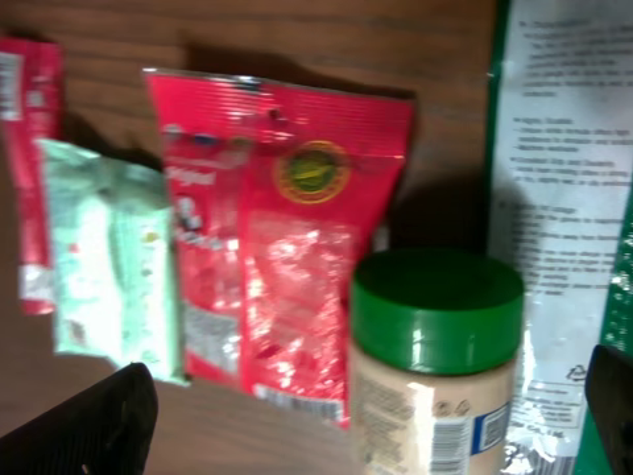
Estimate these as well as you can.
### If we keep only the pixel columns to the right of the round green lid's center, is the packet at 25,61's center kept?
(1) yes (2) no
(2)

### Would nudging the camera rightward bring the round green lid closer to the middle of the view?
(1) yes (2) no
(1)

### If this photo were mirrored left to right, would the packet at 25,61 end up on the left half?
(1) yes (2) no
(2)

